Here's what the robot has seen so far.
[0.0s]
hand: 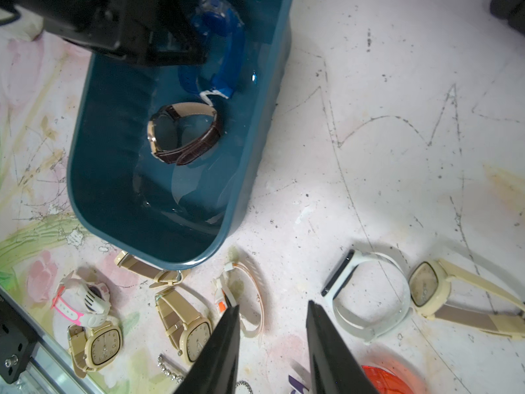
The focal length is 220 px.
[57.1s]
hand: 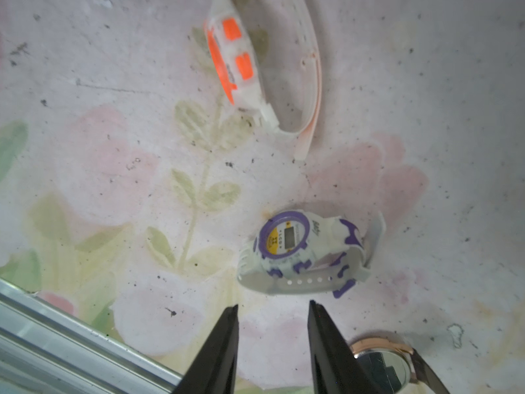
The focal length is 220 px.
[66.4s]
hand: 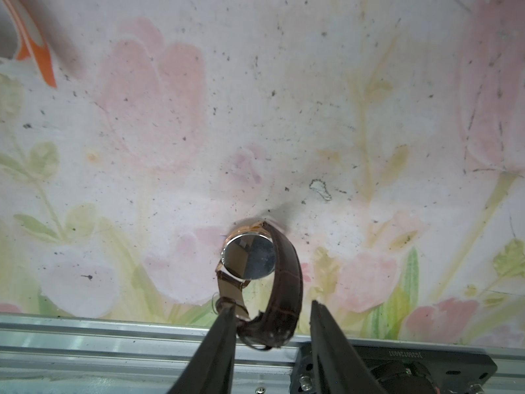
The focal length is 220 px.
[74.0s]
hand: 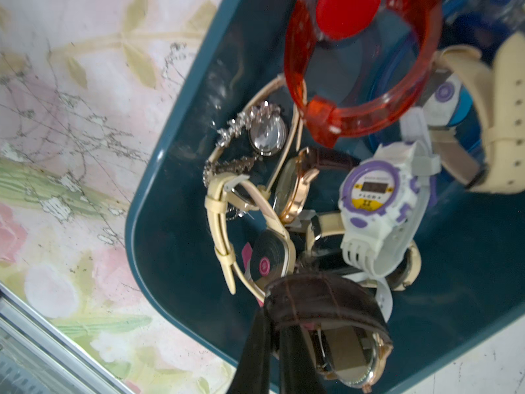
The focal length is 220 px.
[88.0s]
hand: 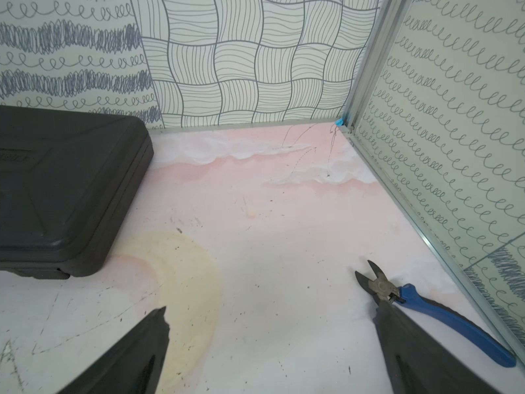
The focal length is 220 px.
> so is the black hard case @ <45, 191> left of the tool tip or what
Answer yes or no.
Yes.
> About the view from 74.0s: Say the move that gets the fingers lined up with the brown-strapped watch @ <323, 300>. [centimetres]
Right by 2.0 centimeters / up by 1.4 centimeters.
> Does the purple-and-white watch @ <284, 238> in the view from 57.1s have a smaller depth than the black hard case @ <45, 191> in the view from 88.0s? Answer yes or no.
Yes.
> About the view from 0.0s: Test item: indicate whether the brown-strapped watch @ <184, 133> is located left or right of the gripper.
Left.
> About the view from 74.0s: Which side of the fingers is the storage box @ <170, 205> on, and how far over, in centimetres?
Left by 5.9 centimeters.
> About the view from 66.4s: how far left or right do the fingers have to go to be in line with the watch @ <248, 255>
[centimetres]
Left by 1.6 centimeters.
